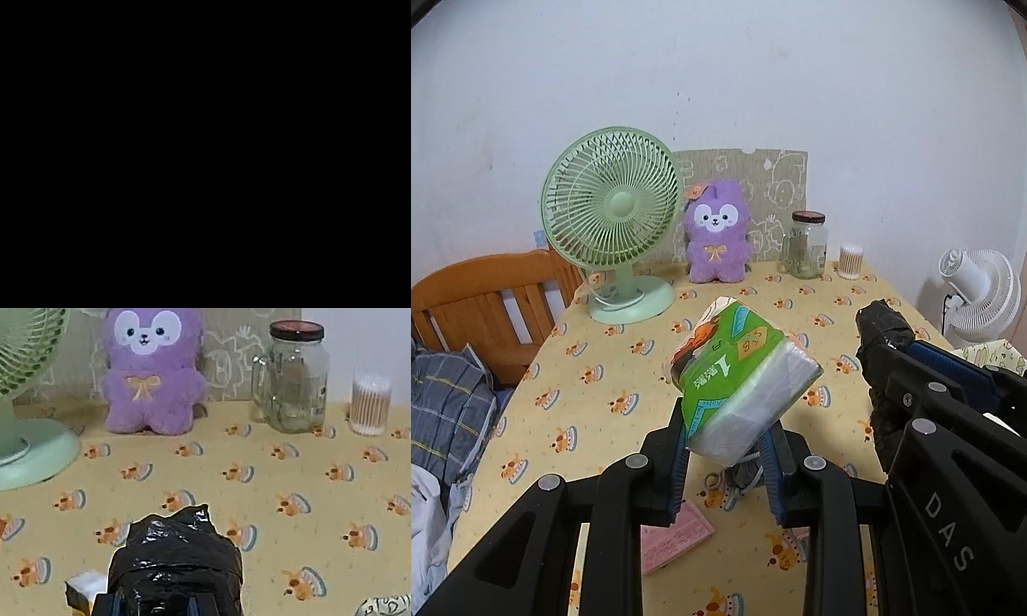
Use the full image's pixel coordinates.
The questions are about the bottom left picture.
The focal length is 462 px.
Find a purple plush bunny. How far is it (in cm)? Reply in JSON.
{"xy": [153, 355], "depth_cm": 56.9}
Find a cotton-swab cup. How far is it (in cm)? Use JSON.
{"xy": [371, 403], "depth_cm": 55.1}
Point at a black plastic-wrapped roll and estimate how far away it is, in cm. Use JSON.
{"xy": [175, 579], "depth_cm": 12.3}
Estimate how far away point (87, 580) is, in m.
0.280
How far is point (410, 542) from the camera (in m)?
0.383
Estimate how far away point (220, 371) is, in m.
0.672
